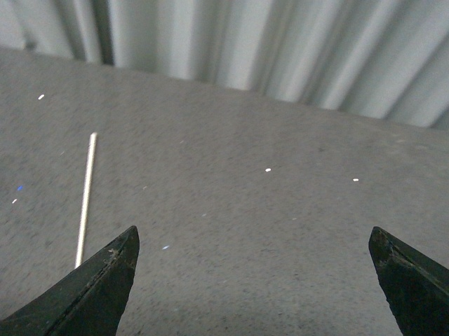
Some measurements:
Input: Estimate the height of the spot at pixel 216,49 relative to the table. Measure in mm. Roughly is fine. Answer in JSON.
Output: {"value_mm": 51}
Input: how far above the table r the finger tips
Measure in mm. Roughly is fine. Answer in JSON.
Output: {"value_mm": 233}
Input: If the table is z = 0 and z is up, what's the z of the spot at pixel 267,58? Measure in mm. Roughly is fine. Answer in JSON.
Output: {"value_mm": 66}
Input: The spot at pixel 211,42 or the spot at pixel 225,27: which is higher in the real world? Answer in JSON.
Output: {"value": "spot at pixel 225,27"}
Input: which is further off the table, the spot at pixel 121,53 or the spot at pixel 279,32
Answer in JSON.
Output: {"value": "spot at pixel 279,32"}
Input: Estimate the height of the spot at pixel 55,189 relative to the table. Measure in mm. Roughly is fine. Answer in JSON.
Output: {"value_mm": 0}
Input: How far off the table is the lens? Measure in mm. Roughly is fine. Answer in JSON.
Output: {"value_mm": 319}
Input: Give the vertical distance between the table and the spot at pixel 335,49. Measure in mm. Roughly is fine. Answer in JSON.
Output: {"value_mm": 110}
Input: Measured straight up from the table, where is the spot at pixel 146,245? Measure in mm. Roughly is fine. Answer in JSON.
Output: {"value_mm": 0}
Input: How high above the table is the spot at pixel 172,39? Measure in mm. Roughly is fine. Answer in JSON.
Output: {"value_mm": 64}
